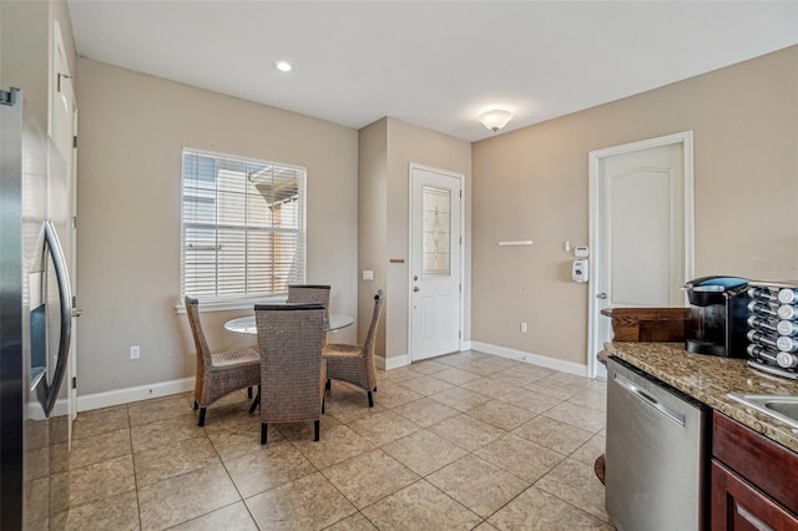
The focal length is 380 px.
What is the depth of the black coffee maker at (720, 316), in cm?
159.4
